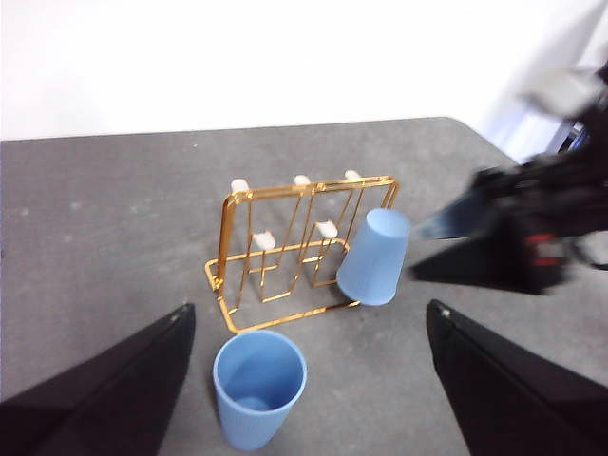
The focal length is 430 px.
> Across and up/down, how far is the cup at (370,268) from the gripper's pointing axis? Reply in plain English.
The gripper should go 7.5 centimeters to the right and 16.4 centimeters down.
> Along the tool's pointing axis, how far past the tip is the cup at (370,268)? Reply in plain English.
Looks like 37.3 centimeters.
